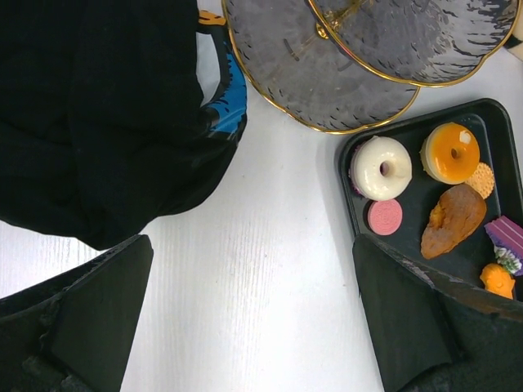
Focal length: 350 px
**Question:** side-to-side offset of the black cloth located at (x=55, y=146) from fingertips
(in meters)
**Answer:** 0.152 m to the left

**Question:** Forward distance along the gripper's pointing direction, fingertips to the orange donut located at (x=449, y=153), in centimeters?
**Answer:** 21.0 cm

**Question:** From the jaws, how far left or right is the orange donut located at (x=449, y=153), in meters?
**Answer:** 0.221 m to the right

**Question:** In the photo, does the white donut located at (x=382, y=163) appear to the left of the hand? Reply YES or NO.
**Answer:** NO

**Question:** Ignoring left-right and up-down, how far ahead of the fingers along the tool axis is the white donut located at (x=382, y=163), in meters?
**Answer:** 0.192 m

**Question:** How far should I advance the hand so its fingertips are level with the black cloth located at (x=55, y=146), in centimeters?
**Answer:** 12.2 cm

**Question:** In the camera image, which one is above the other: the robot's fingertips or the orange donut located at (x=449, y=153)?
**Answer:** the orange donut located at (x=449, y=153)

